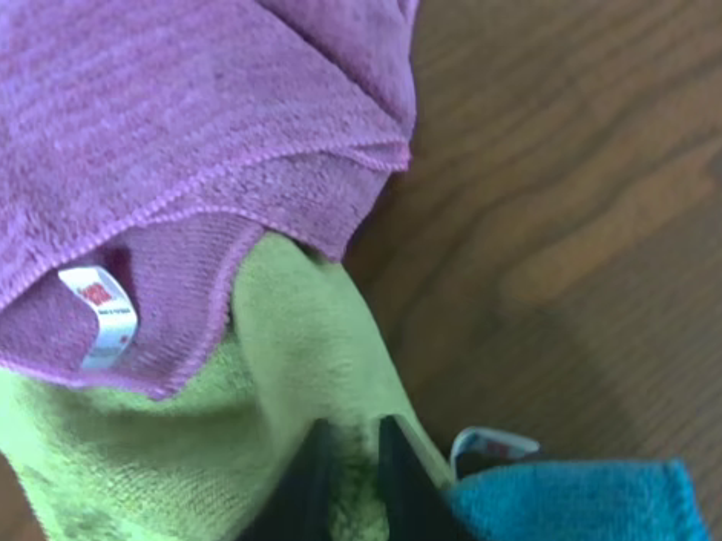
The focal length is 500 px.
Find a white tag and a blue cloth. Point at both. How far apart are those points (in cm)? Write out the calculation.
White tag: at (88, 281), depth ≈ 15.5 cm
Blue cloth: at (589, 506), depth ≈ 11.0 cm
Gap in the image plane ≈ 14.3 cm
Depth gap = 15.5 - 11.0 = 4.5 cm
Distance = √(gap in the image plane² + depth gap²) = √(14.3² + 4.5²) = 15.0 cm
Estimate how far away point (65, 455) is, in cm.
15.5
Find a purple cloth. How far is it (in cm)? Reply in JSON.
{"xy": [180, 124], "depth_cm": 15.6}
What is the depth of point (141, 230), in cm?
15.6
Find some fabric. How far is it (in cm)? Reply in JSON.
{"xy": [149, 474], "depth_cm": 14.7}
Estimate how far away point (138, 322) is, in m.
0.158
